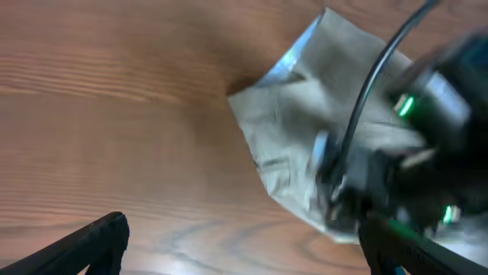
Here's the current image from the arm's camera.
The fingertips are 29.6 cm off the work surface.
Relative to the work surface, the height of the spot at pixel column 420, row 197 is 20.9 cm.
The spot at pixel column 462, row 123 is 26.0 cm above the work surface.
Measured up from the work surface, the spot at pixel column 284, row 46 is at 0.0 cm.
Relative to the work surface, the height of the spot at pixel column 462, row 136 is 25.5 cm.
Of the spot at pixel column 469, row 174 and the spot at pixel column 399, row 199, the spot at pixel column 469, row 174 is higher.
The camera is 39.5 cm above the work surface.
